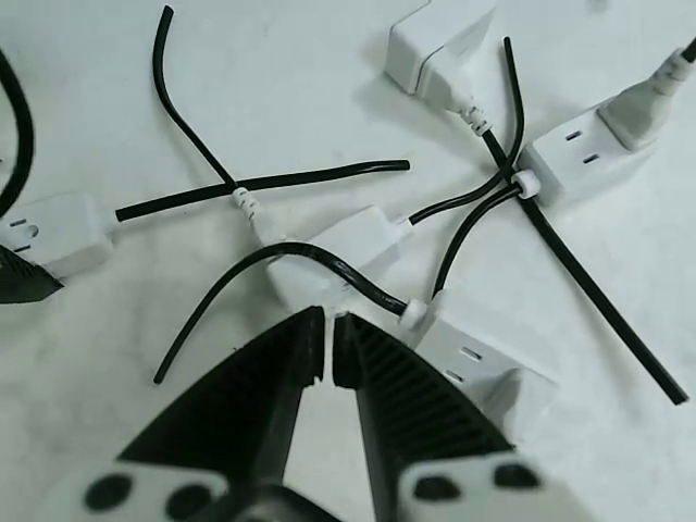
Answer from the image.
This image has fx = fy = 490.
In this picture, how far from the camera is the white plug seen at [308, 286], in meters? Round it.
Somewhere near 0.18 m.
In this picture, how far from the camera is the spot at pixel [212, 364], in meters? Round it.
Somewhere near 0.20 m.
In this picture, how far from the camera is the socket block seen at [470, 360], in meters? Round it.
Somewhere near 0.16 m.
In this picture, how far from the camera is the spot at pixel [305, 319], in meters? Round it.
Somewhere near 0.13 m.
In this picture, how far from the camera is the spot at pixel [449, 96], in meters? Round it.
Somewhere near 0.22 m.
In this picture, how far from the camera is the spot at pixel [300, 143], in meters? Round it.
Somewhere near 0.24 m.
